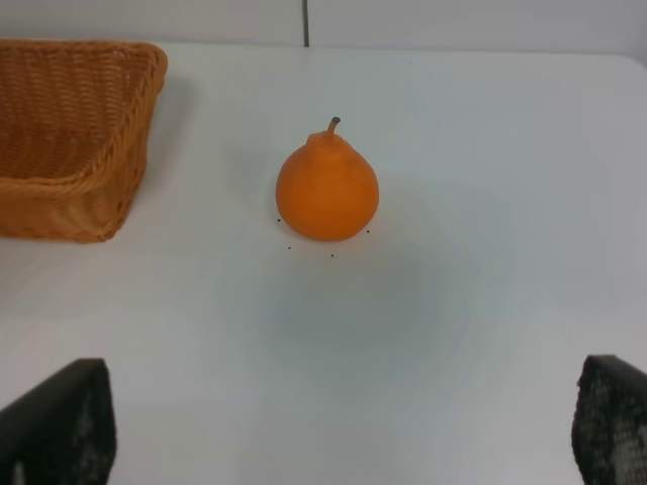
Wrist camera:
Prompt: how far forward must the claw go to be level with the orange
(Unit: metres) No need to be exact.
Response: 0.35 m.

